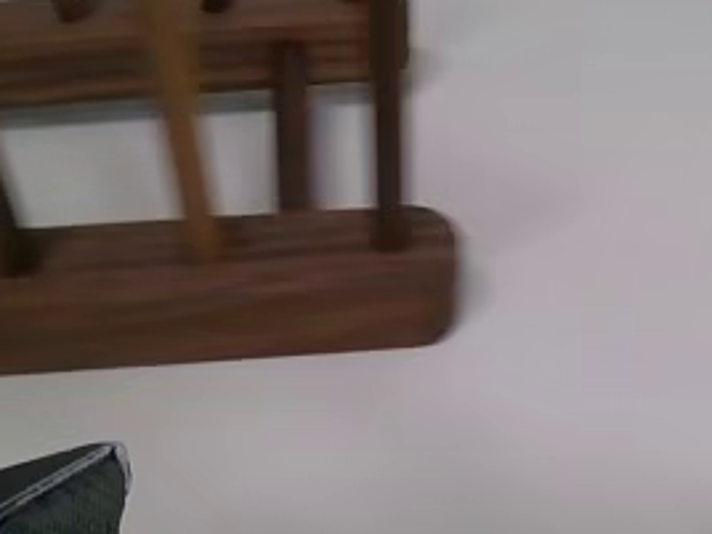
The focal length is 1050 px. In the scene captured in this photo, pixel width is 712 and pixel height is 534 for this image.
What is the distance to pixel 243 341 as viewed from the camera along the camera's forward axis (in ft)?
0.69

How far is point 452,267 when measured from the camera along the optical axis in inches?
8.06

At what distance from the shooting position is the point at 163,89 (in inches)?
7.53

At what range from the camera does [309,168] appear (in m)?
0.25

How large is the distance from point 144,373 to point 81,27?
0.12 m

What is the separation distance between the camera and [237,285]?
203mm

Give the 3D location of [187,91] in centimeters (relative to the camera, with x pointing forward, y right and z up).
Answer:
(19.2, -3.0, 3.0)

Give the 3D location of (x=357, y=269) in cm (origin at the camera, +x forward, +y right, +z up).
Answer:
(20.4, 0.0, -0.1)

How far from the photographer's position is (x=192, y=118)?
195 mm

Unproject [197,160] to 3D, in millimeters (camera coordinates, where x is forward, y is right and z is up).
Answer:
(198, -29, 19)

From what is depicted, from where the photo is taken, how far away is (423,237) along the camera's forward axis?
209 millimetres

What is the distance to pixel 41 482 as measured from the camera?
0.275 feet

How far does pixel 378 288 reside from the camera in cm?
20.4
